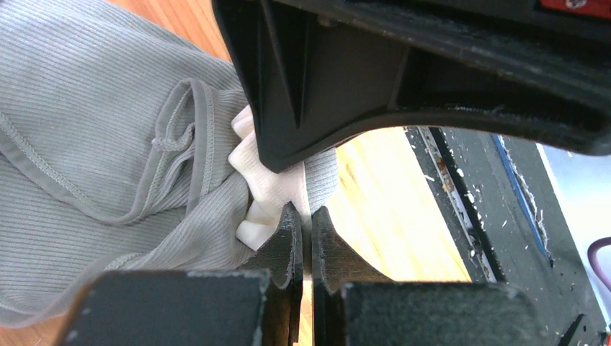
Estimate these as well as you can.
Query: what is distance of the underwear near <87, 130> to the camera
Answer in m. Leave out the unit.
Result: 0.134
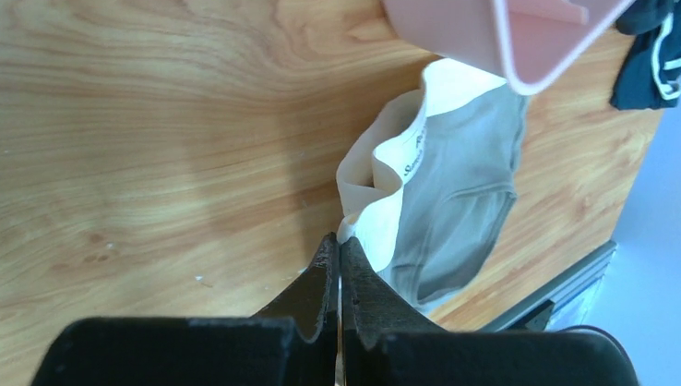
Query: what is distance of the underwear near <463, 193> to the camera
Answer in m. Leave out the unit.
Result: 0.310
